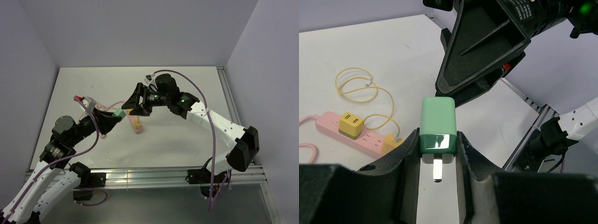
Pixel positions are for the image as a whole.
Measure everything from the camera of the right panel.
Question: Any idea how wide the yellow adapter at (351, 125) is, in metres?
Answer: 0.047 metres.

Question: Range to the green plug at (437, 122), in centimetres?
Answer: 13.0 centimetres.

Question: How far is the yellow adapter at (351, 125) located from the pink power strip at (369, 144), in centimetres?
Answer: 6.0 centimetres.

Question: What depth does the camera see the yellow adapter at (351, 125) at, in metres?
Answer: 0.360 metres.

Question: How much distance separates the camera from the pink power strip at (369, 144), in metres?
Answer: 0.395 metres.

